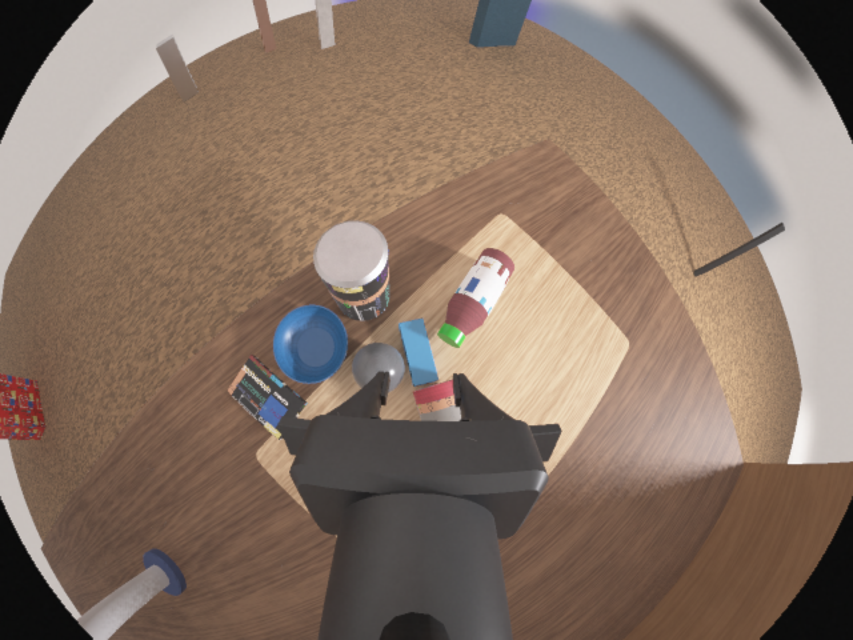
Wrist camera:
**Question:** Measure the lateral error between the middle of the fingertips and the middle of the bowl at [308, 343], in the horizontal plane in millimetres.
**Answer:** 119 millimetres

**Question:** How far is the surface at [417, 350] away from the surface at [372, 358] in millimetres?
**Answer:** 62 millimetres

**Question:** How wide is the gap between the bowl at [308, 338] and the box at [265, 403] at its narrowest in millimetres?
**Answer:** 20 millimetres

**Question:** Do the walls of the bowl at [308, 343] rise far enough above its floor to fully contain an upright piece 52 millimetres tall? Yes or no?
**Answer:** no

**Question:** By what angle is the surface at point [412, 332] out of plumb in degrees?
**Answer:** 90 degrees

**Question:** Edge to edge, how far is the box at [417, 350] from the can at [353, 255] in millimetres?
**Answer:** 25 millimetres

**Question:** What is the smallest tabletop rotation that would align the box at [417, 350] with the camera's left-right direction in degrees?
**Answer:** 76 degrees

